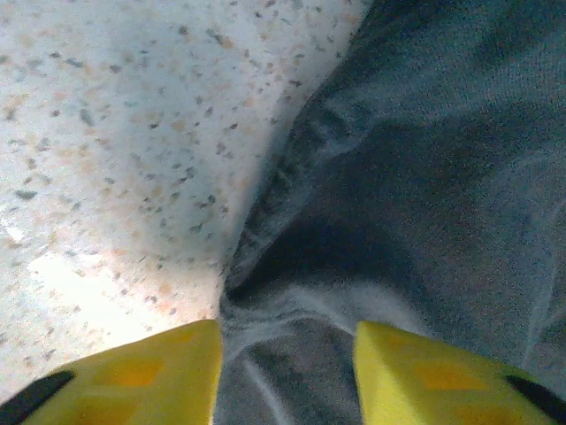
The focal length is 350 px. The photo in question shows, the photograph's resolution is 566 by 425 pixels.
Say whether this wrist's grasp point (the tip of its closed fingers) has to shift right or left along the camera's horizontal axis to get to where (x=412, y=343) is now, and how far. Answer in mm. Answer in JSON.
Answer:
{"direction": "right", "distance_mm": 27}

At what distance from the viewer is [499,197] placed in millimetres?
110

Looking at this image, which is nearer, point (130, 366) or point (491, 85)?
point (130, 366)

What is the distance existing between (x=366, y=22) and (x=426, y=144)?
3.9 cm

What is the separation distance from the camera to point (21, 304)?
97 mm

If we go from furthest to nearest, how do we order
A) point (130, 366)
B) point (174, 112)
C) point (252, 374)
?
1. point (252, 374)
2. point (174, 112)
3. point (130, 366)

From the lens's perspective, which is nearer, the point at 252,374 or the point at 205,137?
the point at 205,137

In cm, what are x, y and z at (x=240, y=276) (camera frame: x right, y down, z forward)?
(-1.3, 2.0, 10.5)

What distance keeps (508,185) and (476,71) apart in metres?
0.038

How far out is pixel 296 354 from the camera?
0.118m

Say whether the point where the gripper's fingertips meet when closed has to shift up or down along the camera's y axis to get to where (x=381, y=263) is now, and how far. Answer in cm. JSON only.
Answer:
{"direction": "up", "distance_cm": 1.9}

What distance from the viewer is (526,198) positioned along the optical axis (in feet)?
0.373

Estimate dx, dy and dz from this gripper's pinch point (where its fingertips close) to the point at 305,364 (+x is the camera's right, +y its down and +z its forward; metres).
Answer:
(0.007, 0.019, 0.026)

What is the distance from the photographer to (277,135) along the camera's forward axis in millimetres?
99

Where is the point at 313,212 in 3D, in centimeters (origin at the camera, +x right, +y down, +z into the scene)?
(0.9, 0.0, 10.1)

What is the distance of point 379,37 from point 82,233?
0.317 ft

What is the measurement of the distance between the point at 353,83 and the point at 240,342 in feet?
0.283

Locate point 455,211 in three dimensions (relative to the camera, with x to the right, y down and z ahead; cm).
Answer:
(5.4, 0.0, 10.8)

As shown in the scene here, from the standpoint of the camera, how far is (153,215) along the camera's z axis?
3.87 inches

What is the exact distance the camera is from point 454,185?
106mm

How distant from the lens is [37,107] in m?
0.082

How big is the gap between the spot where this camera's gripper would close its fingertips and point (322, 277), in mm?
20

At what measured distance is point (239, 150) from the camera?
0.323ft

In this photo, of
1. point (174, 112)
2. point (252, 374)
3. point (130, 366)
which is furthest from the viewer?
point (252, 374)

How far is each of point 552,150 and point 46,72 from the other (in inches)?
5.75

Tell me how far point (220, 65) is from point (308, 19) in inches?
1.04

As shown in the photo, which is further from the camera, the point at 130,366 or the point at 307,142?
the point at 307,142
